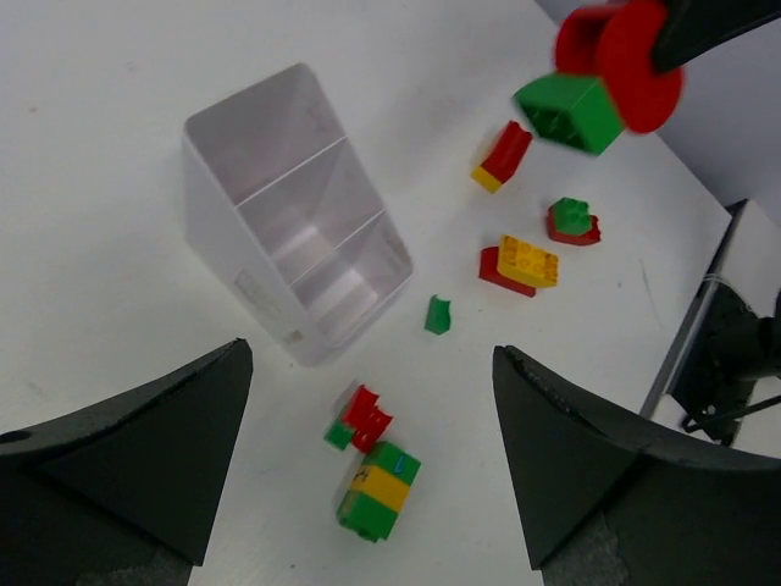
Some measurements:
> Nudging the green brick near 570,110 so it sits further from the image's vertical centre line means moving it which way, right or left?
Right.
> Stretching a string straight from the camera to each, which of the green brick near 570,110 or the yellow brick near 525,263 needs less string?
The green brick.
